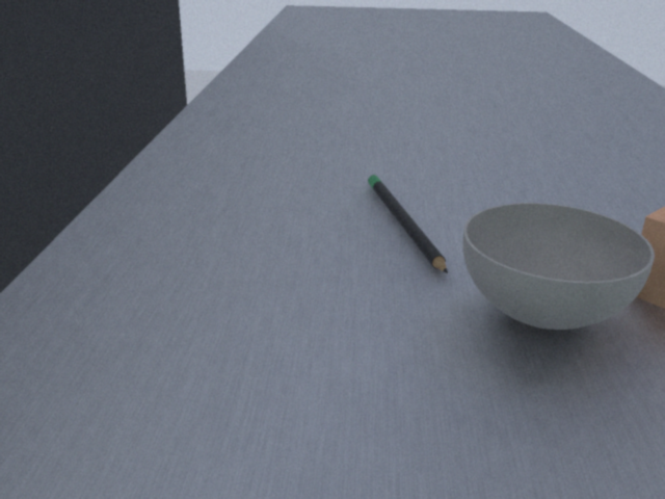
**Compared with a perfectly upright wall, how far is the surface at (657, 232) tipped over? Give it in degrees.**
0 degrees

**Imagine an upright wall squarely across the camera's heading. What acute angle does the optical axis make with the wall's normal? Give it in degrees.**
27 degrees

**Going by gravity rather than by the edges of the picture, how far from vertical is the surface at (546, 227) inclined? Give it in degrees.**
14 degrees

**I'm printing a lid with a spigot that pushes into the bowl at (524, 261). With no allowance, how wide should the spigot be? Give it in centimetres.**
8.6 cm

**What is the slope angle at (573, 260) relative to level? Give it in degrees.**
50 degrees

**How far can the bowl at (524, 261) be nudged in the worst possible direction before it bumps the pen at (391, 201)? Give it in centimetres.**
2.1 cm

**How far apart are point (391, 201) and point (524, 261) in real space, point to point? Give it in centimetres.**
11.3 cm

